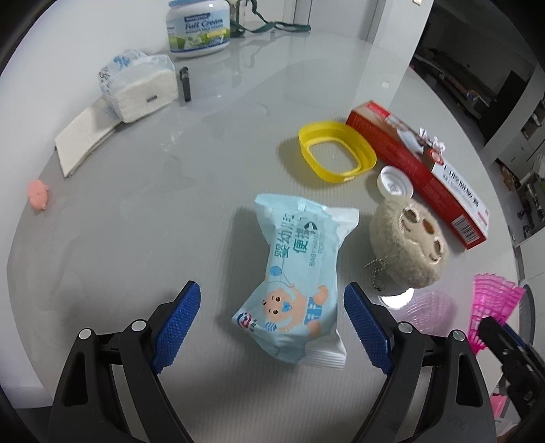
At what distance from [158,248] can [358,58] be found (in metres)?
0.623

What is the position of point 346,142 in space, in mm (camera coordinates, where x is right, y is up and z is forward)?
(79, 93, 203)

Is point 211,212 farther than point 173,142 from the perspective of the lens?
No

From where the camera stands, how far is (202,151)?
0.191m

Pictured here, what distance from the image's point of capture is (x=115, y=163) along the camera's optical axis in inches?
7.15

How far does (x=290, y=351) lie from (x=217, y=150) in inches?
7.22

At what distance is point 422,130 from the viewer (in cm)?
21.7

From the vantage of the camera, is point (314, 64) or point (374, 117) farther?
point (314, 64)

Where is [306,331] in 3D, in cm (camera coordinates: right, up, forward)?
(1.8, -5.6, 10.3)

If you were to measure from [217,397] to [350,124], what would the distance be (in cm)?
28.0

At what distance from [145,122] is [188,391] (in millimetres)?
297

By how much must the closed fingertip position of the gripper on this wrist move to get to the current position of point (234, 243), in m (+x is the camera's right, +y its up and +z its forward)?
(-0.029, 0.023, 0.024)

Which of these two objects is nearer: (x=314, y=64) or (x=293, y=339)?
(x=293, y=339)

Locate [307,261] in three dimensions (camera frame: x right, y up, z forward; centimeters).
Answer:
(1.9, -1.9, 11.4)

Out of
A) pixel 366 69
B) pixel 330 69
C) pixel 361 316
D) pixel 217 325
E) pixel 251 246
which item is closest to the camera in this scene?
pixel 361 316

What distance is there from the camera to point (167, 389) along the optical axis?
103 mm

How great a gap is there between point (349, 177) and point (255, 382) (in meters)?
0.183

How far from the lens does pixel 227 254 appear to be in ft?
0.493

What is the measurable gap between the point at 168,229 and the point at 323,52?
529 millimetres

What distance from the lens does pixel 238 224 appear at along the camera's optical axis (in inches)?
6.32

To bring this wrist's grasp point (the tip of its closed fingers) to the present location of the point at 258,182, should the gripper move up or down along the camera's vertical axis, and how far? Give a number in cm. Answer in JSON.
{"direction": "up", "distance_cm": 7.4}

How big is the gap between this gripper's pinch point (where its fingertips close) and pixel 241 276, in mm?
26

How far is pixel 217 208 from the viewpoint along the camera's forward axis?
165mm

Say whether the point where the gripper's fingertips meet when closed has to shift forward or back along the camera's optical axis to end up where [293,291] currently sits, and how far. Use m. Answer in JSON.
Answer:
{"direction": "back", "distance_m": 0.022}

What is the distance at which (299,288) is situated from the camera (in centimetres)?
10.9

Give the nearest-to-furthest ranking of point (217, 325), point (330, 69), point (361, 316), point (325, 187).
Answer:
point (361, 316) < point (217, 325) < point (325, 187) < point (330, 69)

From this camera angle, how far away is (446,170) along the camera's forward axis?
164 millimetres
